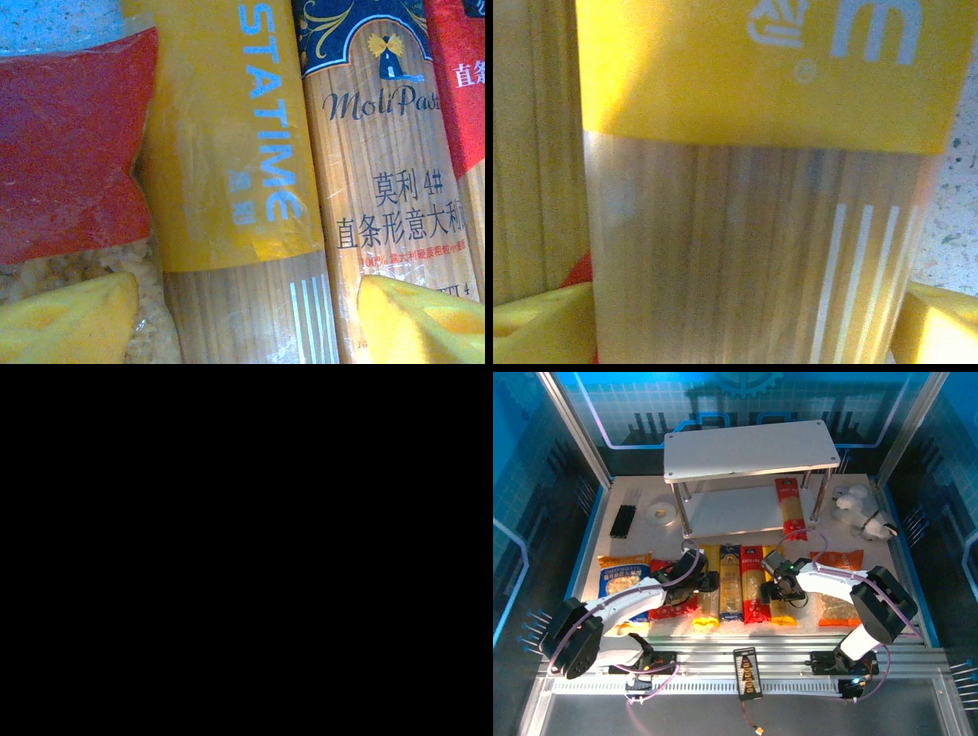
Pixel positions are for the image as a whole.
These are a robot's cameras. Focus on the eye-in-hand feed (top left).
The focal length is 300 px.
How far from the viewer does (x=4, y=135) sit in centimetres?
9.1

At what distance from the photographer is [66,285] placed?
0.318 feet

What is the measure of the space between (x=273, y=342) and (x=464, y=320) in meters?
0.07

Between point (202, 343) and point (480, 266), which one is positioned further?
point (480, 266)

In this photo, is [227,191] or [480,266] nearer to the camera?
[227,191]

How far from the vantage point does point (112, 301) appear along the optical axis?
0.08 meters

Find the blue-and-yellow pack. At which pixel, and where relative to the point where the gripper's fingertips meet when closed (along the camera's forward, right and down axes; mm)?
(387,190), offset (39, 64, -31)

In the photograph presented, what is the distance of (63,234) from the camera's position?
0.290 ft

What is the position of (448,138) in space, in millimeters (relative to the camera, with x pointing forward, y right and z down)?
(149, 106, -22)

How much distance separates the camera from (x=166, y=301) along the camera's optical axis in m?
0.12

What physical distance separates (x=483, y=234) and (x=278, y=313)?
0.11 metres

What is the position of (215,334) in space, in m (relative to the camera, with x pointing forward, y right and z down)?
(0.118, -0.011, 0.061)

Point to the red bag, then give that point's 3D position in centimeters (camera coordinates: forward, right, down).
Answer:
[67,144], at (9.7, -5.8, -1.2)

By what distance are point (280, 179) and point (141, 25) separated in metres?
0.09

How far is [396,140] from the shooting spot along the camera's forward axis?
0.440 ft

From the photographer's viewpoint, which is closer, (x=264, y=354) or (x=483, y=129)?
(x=264, y=354)

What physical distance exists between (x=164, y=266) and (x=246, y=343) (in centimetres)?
4.5

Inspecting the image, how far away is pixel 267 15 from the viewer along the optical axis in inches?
5.26

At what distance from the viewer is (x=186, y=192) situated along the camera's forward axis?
119 millimetres
